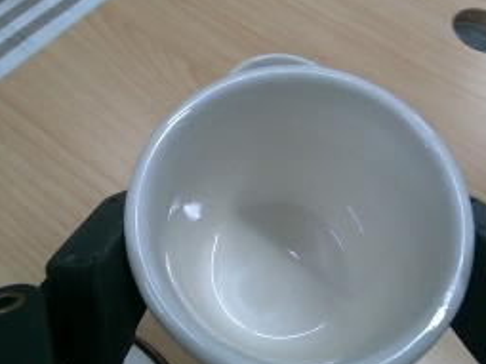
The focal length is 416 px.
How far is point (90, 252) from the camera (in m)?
0.066
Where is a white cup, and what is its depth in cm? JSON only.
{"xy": [300, 223], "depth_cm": 9.6}
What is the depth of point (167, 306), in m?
0.063
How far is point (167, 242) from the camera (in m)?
0.077
